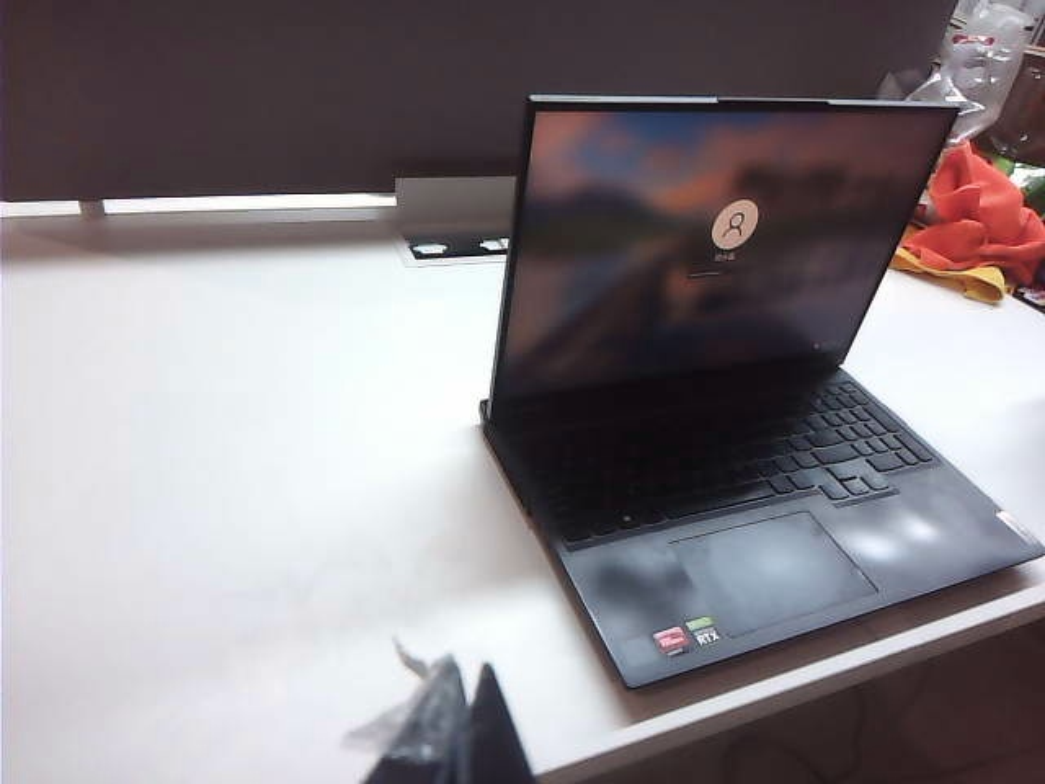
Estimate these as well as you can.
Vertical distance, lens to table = 39 centimeters.
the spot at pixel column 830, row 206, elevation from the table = 19 centimeters.
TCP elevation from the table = 30 centimeters.
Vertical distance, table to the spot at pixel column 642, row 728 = 0 centimeters.
